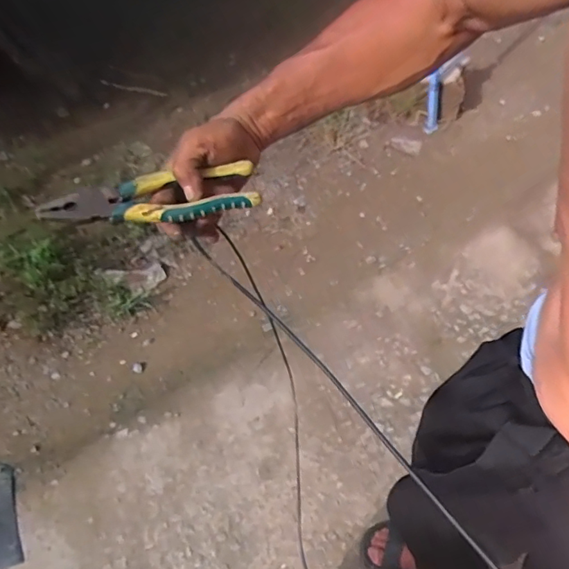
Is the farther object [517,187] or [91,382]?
[517,187]

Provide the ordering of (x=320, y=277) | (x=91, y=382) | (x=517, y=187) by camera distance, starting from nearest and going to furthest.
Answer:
(x=91, y=382), (x=320, y=277), (x=517, y=187)

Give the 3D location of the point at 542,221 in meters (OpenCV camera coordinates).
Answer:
(0.954, -0.232, 1.861)

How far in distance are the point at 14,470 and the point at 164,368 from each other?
47.8 cm

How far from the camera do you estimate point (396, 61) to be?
1.551ft

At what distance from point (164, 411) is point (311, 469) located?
0.460m

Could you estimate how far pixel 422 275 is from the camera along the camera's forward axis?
176.5cm

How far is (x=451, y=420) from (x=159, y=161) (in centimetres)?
177.4

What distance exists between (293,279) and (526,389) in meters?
1.311

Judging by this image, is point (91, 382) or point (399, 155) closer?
point (91, 382)

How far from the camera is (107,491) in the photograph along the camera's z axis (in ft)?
4.366

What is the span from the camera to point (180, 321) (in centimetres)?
167.5

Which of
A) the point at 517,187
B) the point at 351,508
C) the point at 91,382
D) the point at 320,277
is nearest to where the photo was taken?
the point at 351,508

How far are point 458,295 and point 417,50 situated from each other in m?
1.350

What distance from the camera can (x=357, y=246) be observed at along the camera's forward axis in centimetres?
183.0

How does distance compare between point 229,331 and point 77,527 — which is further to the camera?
point 229,331

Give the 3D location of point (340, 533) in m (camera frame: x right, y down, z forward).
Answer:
(0.138, 0.614, 1.238)

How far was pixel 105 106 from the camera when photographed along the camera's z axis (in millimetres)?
2155

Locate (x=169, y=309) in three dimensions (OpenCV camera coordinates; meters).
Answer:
(-0.385, 0.083, 1.688)

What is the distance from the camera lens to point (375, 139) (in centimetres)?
212.3

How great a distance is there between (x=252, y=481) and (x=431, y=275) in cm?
92.8

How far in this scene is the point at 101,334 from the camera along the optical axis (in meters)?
1.615

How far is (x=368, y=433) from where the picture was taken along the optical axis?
4.591 ft
